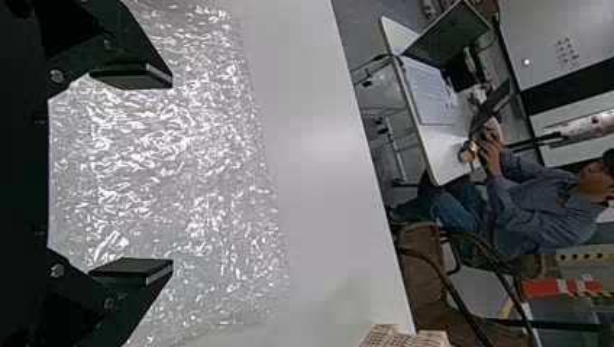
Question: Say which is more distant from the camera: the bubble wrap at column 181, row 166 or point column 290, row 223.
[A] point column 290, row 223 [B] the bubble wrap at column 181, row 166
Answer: [A]

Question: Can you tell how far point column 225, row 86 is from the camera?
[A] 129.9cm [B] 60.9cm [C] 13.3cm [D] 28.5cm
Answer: [D]

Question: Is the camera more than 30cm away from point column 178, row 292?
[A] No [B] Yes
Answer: [A]

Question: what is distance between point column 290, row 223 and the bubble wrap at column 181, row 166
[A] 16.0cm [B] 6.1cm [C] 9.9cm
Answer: [A]

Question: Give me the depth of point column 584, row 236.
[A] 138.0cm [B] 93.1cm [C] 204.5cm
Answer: [A]

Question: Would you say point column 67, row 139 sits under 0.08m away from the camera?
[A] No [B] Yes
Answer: [A]

